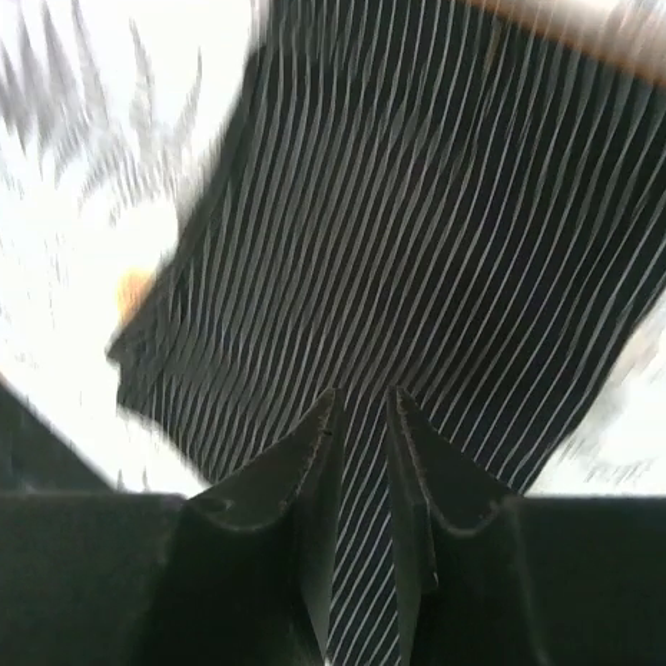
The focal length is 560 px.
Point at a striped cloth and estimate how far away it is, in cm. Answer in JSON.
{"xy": [450, 206], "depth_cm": 18.6}
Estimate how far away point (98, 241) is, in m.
0.268
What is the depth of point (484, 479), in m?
0.088
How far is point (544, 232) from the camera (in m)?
0.176
